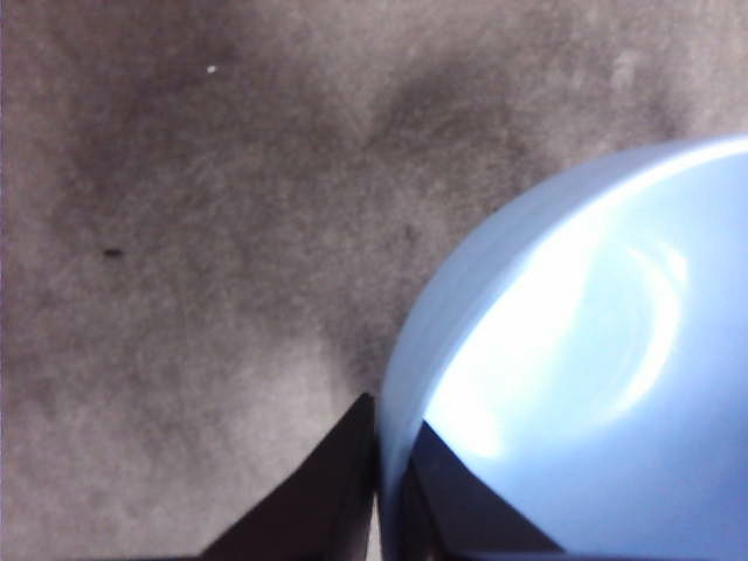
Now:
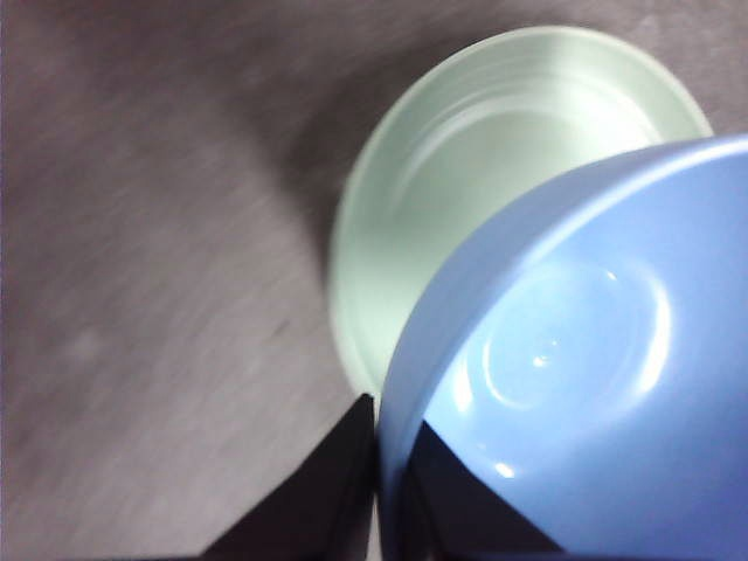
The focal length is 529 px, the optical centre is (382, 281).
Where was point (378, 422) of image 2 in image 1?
on the gripper
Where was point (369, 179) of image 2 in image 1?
out of view
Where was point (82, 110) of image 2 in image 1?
out of view
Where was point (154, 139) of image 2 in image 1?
out of view
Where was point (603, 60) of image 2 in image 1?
out of view
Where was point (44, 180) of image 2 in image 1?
out of view
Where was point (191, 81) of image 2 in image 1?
out of view
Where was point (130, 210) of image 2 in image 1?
out of view
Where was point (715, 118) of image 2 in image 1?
out of view
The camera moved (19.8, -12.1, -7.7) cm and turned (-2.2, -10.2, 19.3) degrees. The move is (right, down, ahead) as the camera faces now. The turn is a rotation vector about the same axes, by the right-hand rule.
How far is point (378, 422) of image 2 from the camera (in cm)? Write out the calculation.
Same point in image 1: it moves with the camera, so can't triangulate
Depth by eye ≈ 11.1 cm
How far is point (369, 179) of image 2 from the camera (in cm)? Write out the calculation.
Same point in image 1: out of view, so can't triangulate
Depth by eye ≈ 22.1 cm
